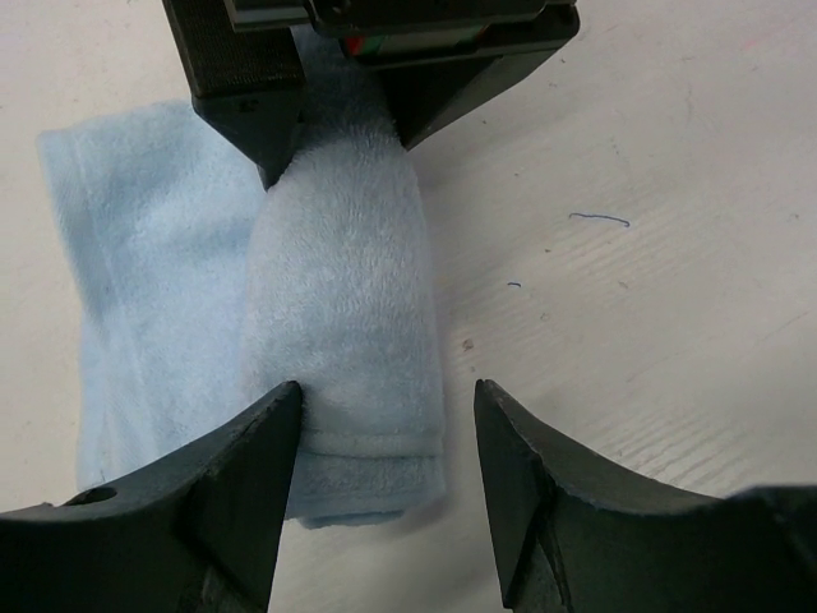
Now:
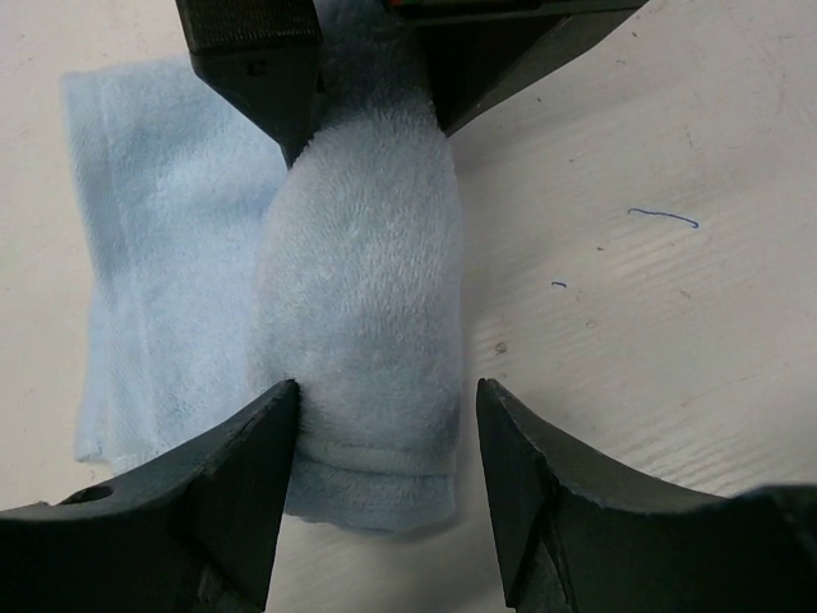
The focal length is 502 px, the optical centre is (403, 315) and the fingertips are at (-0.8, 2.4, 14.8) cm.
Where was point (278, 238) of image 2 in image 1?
[275, 245]
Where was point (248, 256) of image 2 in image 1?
[227, 284]
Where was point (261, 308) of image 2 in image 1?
[258, 315]
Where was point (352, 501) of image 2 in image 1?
[352, 487]
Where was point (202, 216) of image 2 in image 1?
[181, 252]
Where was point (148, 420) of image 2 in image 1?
[149, 445]
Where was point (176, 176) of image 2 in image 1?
[153, 218]
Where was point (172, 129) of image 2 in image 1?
[146, 174]
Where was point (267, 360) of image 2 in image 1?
[263, 366]
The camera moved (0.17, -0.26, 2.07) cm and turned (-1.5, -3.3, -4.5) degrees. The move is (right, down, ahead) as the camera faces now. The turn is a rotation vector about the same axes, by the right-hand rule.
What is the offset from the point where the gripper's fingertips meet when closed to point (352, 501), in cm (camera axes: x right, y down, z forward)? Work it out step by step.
Match in image 1: (352, 487)
Lens distortion: small
Without the rotation = (352, 487) rotated by (1.5, 3.3, 4.5) degrees = (369, 468)
Parallax in y = 468 - 501 = -33 px
Pixels from centre = 468 - 315 = 153 px
Depth = (focal length · move down - pixels from centre · move ahead) / parallax = (502 · (-0.26) - 153 · 2.07) / (-33) = (-130.52 - 316.71) / (-33) = -447.23 / (-33) = 13.6 cm
Right of the camera = (x - centre x) · depth / focal length = (352 - 403) · 13.6 / 502 = -1.4 cm
Down from the camera = (y - centre y) · depth / focal length = (501 - 315) · 13.6 / 502 = 5.0 cm
From the fingertips = (right, down, depth) - fingertips = (-1.4, 5.0, 13.6) - (-0.8, 2.4, 14.8) = (-0.6, 2.6, -1.2) cm
Is that point where the fingertips would close? maybe
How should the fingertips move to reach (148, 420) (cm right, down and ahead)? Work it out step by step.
Match in image 1: (149, 445)
Lens distortion: small
Without the rotation = (149, 445) rotated by (1.5, 3.3, 4.5) degrees = (177, 409)
Parallax in x = 177 - 148 = 29 px
Pixels from centre = 177 - 403 = -226 px
Depth = (focal length · move right - pixels from centre · move ahead) / parallax = (502 · 0.17 - (-226) · 2.07) / 29 = (85.34 - (-467.82)) / 29 = 553.16 / 29 = 19.1 cm
Right of the camera = (x - centre x) · depth / focal length = (148 - 403) · 19.1 / 502 = -9.7 cm
Down from the camera = (y - centre y) · depth / focal length = (420 - 315) · 19.1 / 502 = 4.0 cm
From the fingertips = (right, down, depth) - fingertips = (-9.7, 4.0, 19.1) - (-0.8, 2.4, 14.8) = (-8.9, 1.6, 4.3) cm
Is that point where the fingertips would close? no
